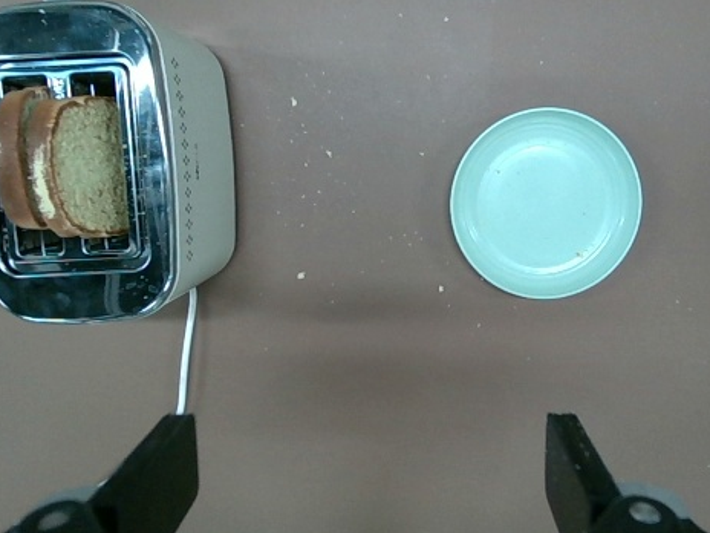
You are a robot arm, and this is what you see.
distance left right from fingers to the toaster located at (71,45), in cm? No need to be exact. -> 25 left
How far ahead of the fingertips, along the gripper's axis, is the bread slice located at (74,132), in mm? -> 271
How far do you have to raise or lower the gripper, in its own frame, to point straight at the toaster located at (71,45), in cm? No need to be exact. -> 15 up
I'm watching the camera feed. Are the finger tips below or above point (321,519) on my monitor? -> above
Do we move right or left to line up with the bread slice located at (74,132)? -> left
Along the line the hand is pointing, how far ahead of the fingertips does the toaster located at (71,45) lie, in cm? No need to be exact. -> 29
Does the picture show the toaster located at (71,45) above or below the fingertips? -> above
